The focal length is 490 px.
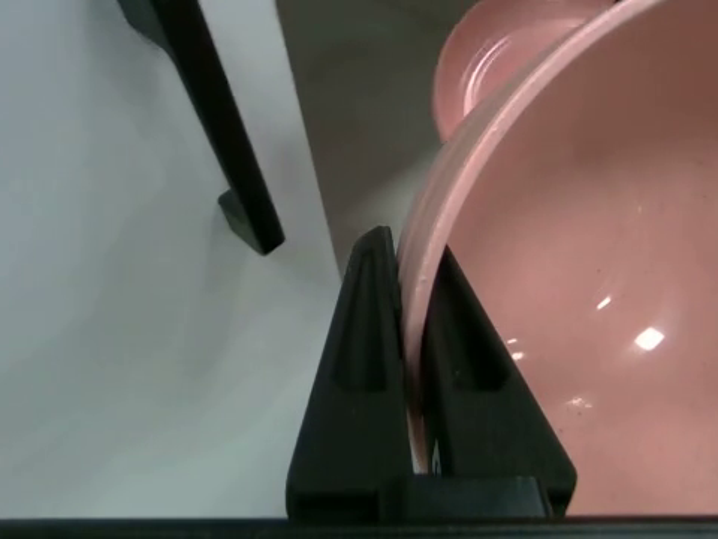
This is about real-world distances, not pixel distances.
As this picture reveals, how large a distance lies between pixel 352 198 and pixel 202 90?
30.0cm

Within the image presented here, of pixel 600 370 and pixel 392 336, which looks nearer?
pixel 392 336

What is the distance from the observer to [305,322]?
26.6cm

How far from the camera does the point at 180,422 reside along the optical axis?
225mm

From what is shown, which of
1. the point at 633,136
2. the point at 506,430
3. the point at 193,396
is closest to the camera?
the point at 506,430

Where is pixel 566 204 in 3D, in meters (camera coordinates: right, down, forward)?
(0.068, -0.021, 0.158)

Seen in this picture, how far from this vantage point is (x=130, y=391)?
19.1cm

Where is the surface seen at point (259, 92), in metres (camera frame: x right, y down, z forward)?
(-0.035, -0.061, 0.170)

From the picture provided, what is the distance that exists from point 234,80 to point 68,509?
183mm

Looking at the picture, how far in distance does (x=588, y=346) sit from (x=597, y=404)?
2.1 centimetres

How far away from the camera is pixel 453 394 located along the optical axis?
8.4 centimetres

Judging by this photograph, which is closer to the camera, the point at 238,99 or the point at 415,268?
the point at 415,268

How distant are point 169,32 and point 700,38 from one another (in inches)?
5.14

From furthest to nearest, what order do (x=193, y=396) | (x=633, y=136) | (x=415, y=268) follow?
(x=193, y=396) > (x=633, y=136) > (x=415, y=268)

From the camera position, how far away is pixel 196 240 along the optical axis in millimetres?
179

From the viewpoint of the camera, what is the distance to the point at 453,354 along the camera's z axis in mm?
94

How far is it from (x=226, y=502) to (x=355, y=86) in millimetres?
403

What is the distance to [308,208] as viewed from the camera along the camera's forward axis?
0.22 meters

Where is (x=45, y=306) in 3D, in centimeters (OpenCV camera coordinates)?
(-9.5, 1.1, 14.7)

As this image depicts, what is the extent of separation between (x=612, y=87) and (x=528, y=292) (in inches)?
2.68

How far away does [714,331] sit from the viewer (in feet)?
0.54

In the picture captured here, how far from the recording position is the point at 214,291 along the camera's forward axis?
0.20 metres

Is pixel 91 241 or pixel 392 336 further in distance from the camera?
pixel 91 241
